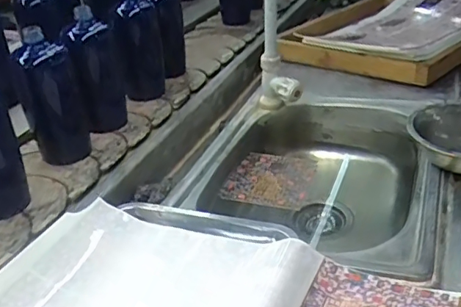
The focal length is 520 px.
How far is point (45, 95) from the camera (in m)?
0.724
